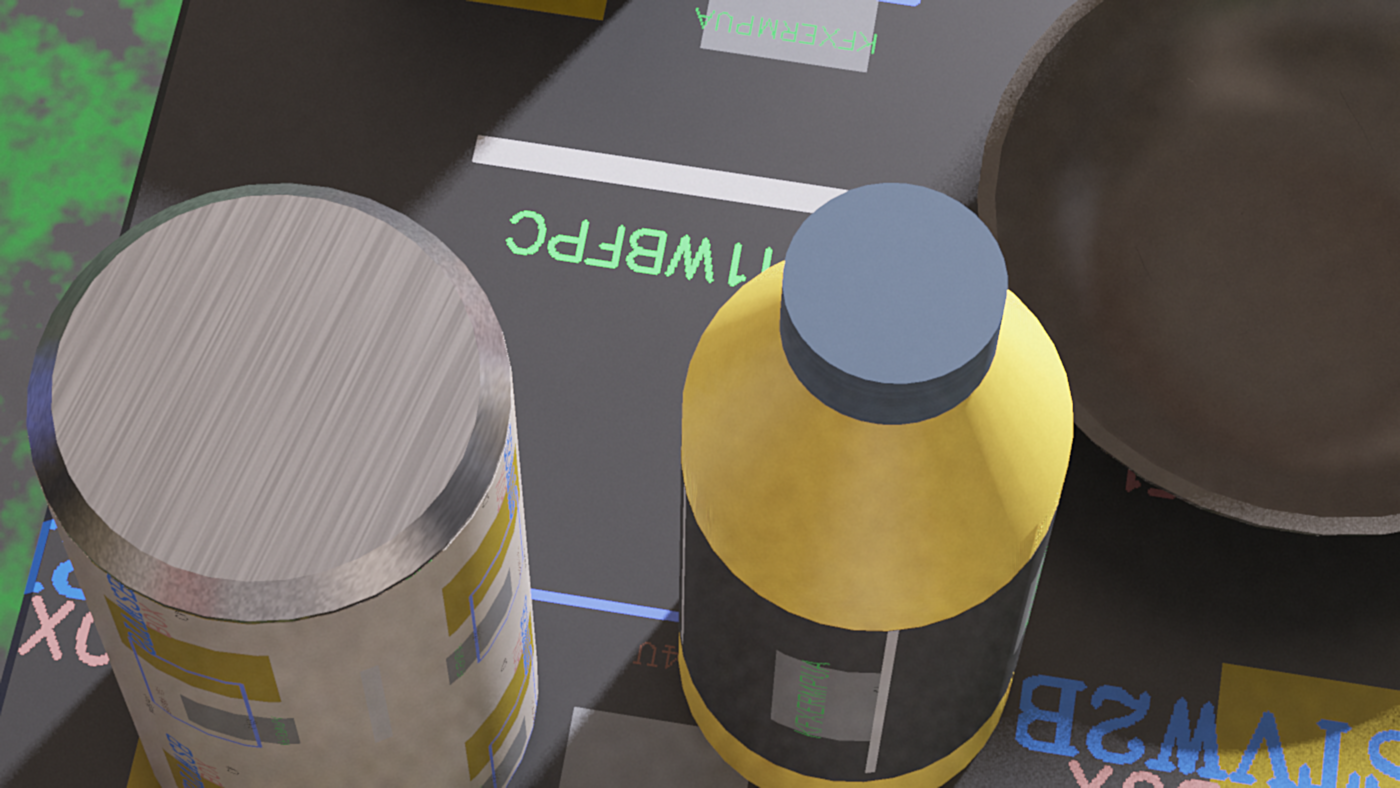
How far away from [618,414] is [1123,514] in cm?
8.9

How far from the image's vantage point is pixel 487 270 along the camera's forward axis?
61.8cm

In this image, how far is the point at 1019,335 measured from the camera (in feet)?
1.613

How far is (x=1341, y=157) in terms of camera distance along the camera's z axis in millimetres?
625

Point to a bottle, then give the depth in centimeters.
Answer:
(866, 498), 48.0 centimeters

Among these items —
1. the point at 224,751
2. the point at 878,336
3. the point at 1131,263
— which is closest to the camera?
the point at 878,336

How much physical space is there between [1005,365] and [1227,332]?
0.448 feet

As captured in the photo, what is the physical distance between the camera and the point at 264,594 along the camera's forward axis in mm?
461

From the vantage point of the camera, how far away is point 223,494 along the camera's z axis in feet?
1.528

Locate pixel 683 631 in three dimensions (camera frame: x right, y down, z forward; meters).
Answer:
(-0.003, 0.038, 0.561)

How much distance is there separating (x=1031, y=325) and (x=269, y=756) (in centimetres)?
12.8

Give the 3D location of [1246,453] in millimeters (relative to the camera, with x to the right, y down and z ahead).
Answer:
(93, 10, 597)

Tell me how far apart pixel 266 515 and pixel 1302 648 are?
0.668 feet

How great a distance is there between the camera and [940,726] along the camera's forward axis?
54.7 centimetres

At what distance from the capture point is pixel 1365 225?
619 millimetres

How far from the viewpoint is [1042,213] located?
0.608m

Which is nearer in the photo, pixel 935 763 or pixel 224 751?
pixel 224 751

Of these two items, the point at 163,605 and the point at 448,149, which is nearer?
the point at 163,605
